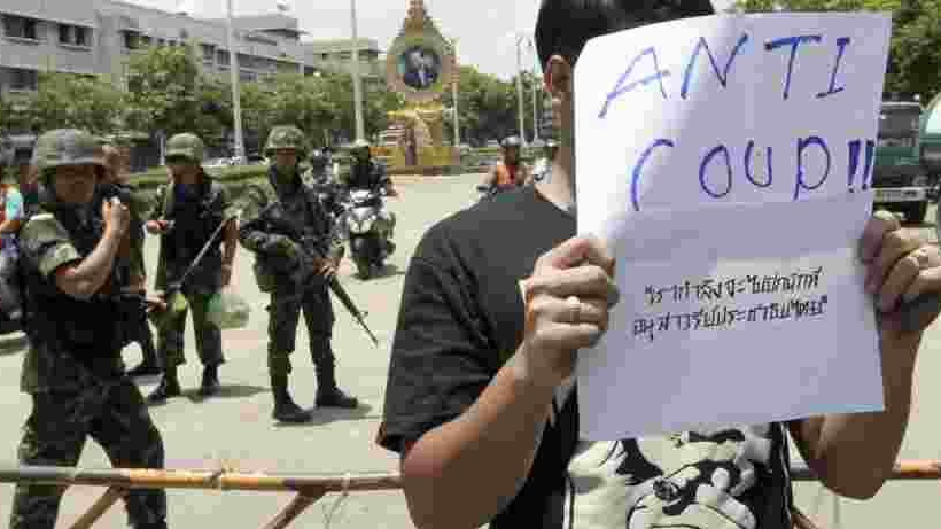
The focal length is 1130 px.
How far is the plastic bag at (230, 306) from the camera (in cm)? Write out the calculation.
Opposite edges: (228, 287), (228, 330)
Real size ≈ 29.8 cm
Size in pixels = 330 − 287 = 43 px
Distance from the camera = focal length × real size ÷ size in pixels = 1130 × 29.8 ÷ 43 = 783.1 cm
